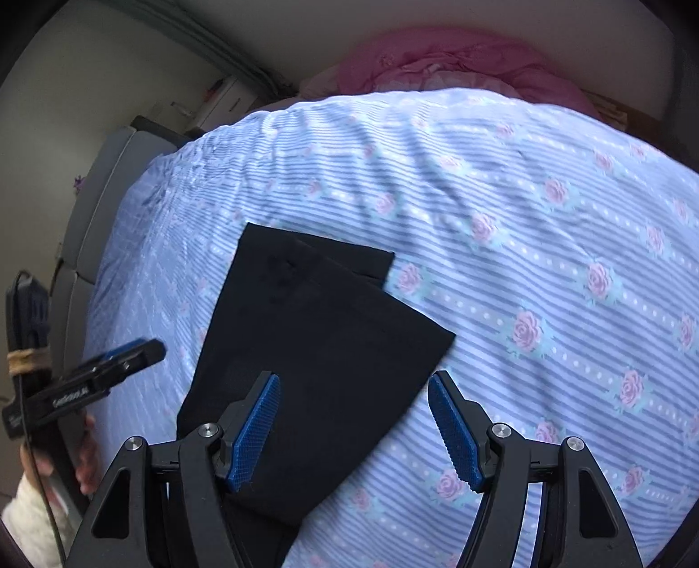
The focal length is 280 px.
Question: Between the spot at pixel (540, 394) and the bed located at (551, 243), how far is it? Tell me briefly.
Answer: 9.3cm

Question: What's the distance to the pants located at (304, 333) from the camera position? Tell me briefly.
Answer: 21.9cm or so.

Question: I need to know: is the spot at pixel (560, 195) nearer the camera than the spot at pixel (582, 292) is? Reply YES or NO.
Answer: NO

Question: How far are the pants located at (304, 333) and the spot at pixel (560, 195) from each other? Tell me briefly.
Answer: About 22.3cm, straight-line.

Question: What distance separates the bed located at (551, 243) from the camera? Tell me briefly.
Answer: Around 13.9cm.

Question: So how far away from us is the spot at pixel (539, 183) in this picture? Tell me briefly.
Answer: Close to 15.3cm.

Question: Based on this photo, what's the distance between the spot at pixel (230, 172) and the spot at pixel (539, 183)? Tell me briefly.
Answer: Around 44.0cm.

